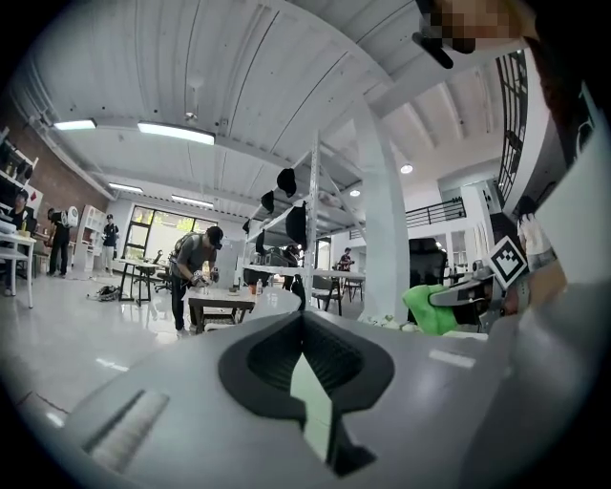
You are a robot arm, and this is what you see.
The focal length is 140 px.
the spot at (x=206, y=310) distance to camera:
1.57 m
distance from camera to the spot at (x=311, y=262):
0.72 m
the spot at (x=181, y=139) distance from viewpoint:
1.70 m
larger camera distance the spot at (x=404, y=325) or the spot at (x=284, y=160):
the spot at (x=284, y=160)
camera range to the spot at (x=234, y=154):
2.21 m
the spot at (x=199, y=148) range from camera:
1.97 m
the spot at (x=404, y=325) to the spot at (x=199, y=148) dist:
3.34 m
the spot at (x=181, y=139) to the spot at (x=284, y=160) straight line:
1.85 m
